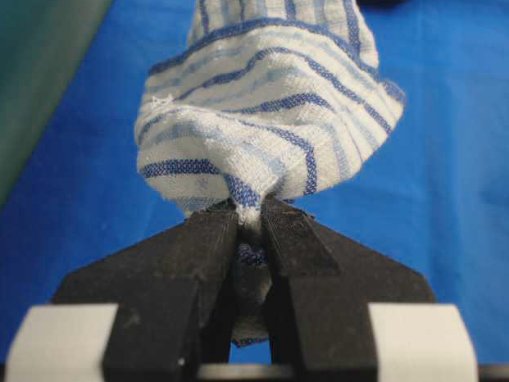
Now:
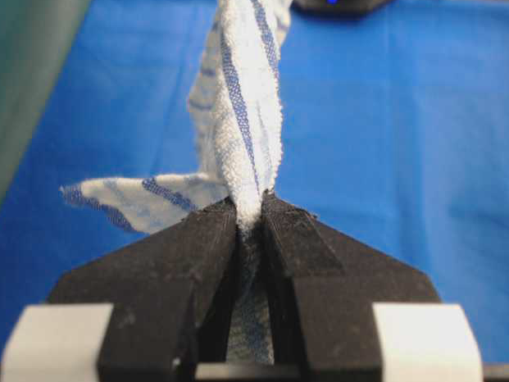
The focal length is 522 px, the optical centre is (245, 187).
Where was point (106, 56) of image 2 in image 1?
[136, 31]
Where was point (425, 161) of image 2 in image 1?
[457, 147]
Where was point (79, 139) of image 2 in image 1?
[105, 109]
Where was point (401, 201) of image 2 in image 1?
[431, 184]
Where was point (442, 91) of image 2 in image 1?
[476, 79]
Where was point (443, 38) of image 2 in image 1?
[478, 28]
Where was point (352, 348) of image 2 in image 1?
on the gripper
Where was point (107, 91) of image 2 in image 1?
[136, 64]
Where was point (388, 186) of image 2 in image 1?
[418, 169]
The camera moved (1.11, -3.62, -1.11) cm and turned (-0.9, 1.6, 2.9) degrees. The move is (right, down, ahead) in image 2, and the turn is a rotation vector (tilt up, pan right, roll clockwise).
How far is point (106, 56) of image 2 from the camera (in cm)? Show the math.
In image 1: (136, 31)
Lens distortion: small
Corrected for the turn = (136, 31) rotated by (0.9, -1.6, -2.9) degrees = (112, 27)
Disparity in y = 27 − 56 = -29 px
Pixels from centre = 27 − 187 = -160 px
Depth = (focal length × move down − pixels from centre × move ahead) ÷ disparity = (522 × (-3.62) − (-160) × (-1.11)) ÷ (-29) = (-1889.64 − 177.6) ÷ (-29) = -2067.24 ÷ (-29) = 71.3 cm
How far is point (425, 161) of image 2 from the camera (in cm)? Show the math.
In image 1: (457, 147)
Lens distortion: small
Corrected for the turn = (457, 147) rotated by (0.9, -1.6, -2.9) degrees = (438, 129)
Disparity in y = 129 − 161 = -32 px
Pixels from centre = 129 − 187 = -58 px
Depth = (focal length × move down − pixels from centre × move ahead) ÷ disparity = (522 × (-3.62) − (-58) × (-1.11)) ÷ (-32) = (-1889.64 − 64.38) ÷ (-32) = -1954.02 ÷ (-32) = 61.1 cm
